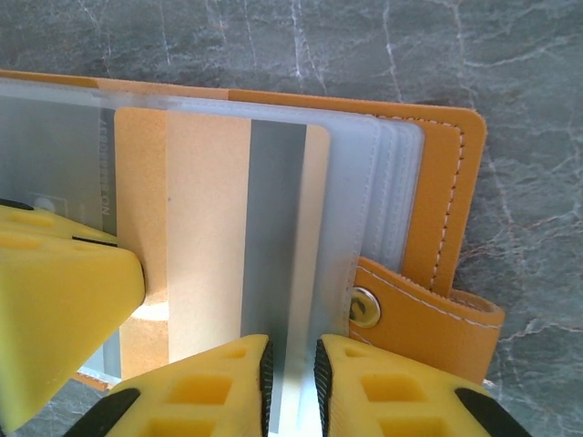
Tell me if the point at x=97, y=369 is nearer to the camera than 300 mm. yep
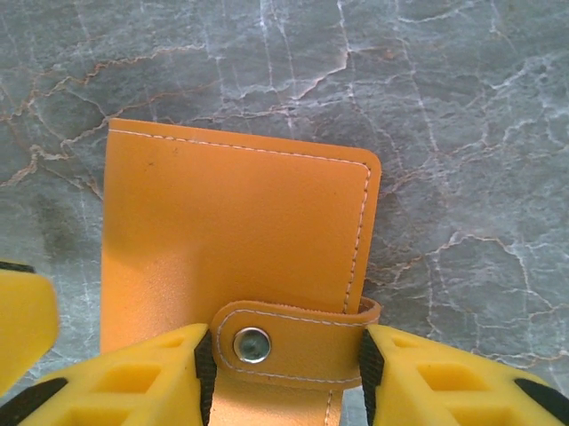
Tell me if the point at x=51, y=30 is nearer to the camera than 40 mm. nope
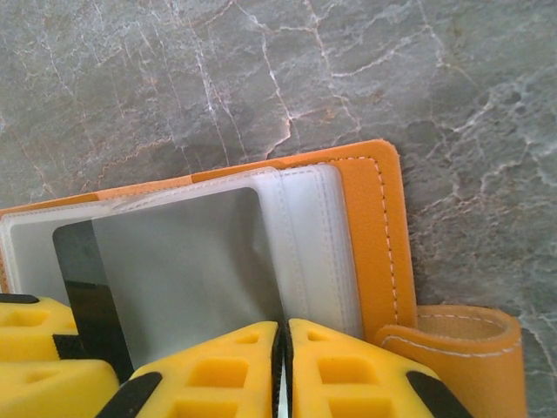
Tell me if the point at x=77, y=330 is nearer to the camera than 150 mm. yep
